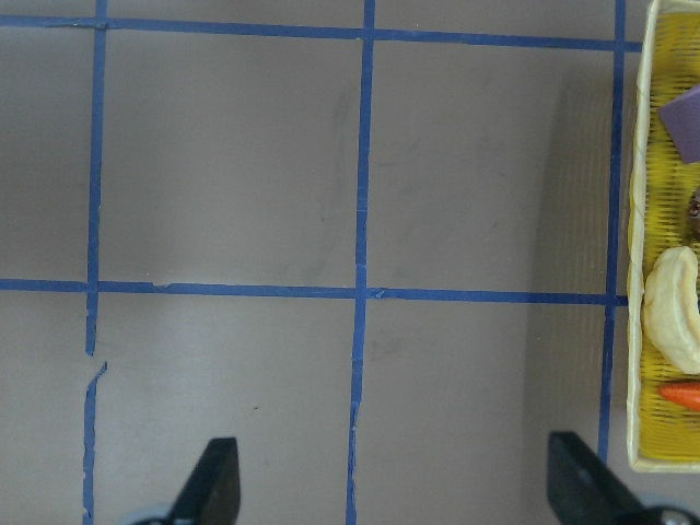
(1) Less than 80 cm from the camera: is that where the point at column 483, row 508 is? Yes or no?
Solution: yes
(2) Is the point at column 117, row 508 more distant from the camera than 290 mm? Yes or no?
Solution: yes
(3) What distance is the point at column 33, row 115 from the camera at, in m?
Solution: 0.456
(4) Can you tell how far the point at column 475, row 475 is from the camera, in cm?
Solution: 47.6
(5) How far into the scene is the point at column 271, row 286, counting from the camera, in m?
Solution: 0.466
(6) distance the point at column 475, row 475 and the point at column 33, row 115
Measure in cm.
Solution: 52.3
